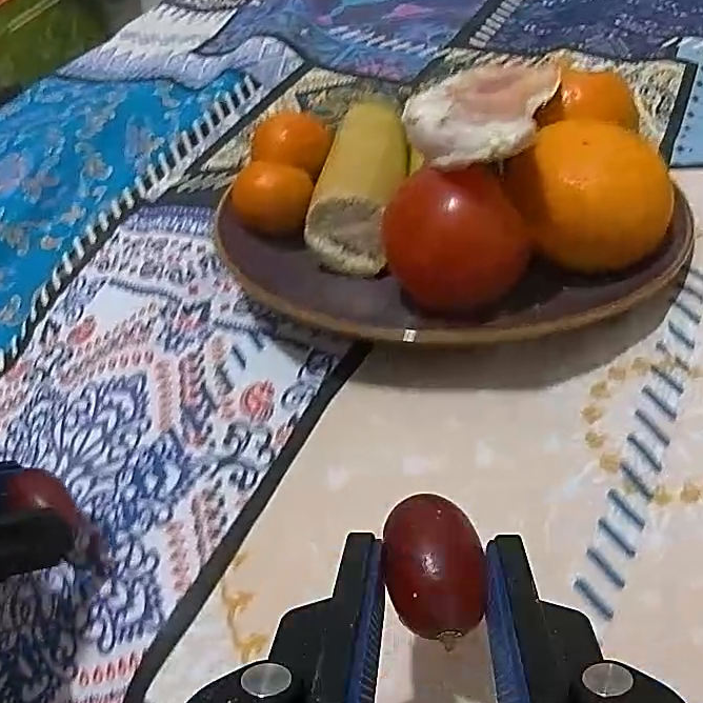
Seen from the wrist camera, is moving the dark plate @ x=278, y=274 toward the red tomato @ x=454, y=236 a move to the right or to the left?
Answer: right
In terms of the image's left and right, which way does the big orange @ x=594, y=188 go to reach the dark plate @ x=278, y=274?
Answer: left
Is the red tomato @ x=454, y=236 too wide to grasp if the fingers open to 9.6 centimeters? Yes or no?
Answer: no
